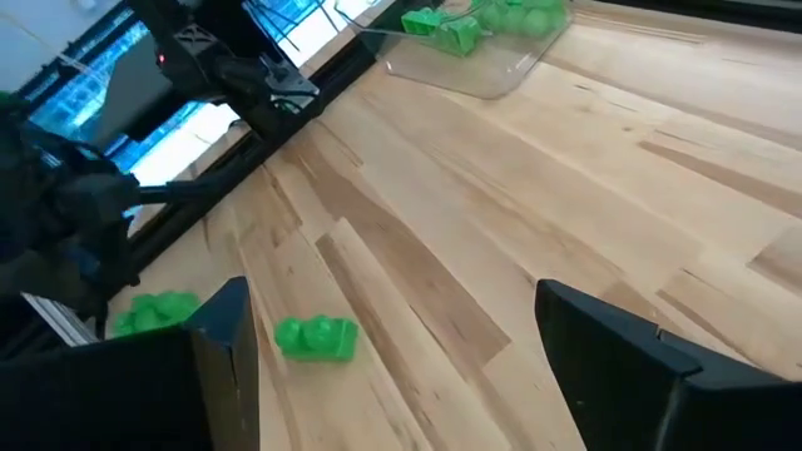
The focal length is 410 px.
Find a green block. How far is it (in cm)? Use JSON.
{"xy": [318, 338], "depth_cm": 32.6}
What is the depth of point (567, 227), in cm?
31.4
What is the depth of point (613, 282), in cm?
27.5
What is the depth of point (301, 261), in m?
0.44
